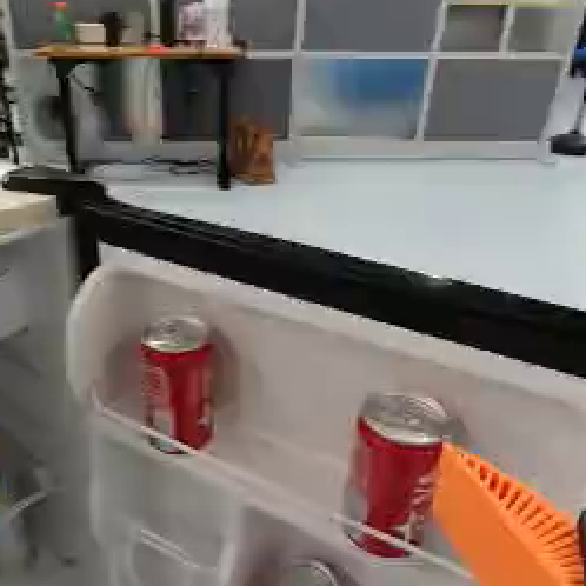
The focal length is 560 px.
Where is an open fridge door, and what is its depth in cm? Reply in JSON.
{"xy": [387, 297], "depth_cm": 35.6}
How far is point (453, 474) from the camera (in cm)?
17.5
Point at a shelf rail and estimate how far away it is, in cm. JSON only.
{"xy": [243, 481], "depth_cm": 42.9}
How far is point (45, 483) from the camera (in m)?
0.73
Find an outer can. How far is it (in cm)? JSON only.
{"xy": [396, 471], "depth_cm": 35.2}
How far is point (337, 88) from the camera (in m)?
3.62
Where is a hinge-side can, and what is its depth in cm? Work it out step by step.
Pixel: (175, 382)
Edges: (176, 318), (176, 438)
Size in the image = 438 − 318 = 120 px
True size ≈ 9.5 cm
Depth = focal length × true size / size in the image = 560 × 9.5 / 120 = 44.3 cm
